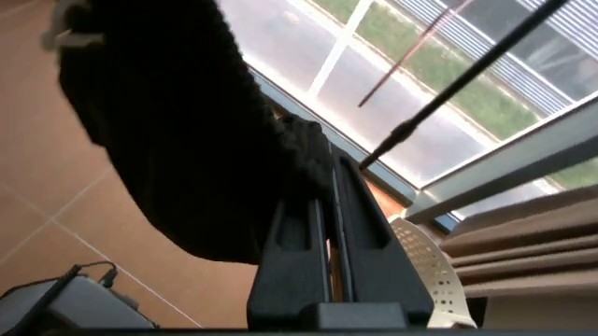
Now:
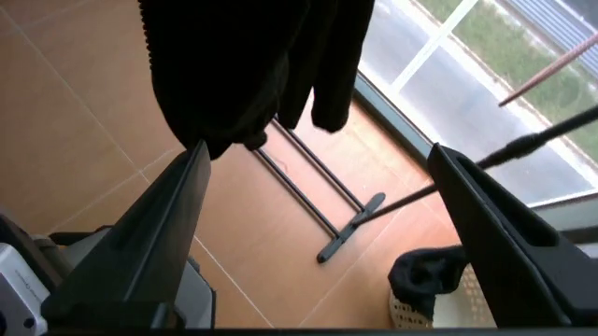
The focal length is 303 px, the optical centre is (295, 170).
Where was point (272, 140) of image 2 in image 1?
hidden
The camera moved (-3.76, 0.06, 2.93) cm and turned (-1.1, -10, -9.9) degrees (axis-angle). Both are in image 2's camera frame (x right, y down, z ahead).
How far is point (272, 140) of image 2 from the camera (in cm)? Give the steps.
Match in image 1: hidden, so can't triangulate
Estimated depth ≈ 158.3 cm
